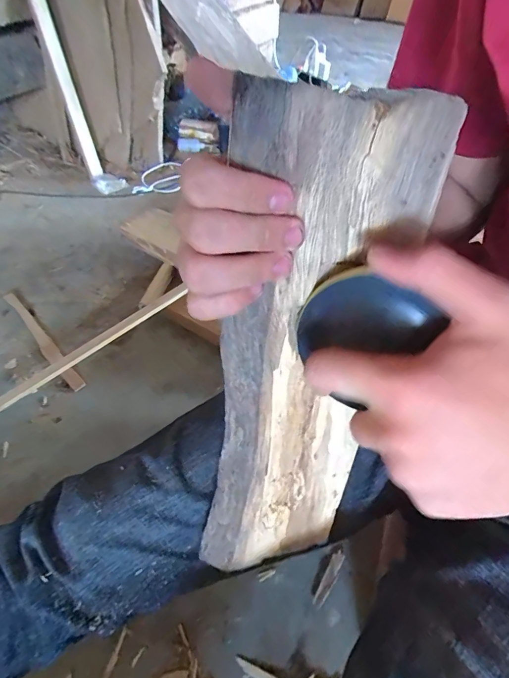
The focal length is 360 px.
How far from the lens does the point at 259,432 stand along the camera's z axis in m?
0.24

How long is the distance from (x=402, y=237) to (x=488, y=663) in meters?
0.24

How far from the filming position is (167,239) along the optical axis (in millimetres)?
729

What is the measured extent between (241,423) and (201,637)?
1.081 ft

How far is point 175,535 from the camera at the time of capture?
30.6 centimetres

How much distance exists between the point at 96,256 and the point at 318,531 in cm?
77.9

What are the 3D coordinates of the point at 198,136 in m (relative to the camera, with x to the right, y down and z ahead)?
(-0.181, -0.651, 1.163)

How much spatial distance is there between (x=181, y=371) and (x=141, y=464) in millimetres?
302

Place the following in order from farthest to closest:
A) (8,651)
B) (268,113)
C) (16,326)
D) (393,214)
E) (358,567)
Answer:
(16,326), (358,567), (8,651), (393,214), (268,113)

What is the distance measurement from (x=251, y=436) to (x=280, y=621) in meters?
0.31

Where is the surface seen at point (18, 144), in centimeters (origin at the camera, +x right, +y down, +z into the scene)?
(-74.6, -61.5, 114.2)

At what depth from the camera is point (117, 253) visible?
0.84 meters

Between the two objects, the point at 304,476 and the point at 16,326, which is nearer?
the point at 304,476

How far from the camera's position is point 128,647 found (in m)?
0.40

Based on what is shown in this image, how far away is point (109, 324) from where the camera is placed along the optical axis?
0.72 meters

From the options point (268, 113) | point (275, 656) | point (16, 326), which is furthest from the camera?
point (16, 326)

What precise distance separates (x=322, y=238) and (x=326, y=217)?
1.0 cm

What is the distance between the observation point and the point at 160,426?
590 millimetres

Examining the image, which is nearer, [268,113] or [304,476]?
[268,113]

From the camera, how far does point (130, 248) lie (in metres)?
0.85

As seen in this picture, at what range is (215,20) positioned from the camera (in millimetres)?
1039

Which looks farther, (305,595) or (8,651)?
(305,595)

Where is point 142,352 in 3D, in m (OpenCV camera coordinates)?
(-0.195, 0.024, 0.628)
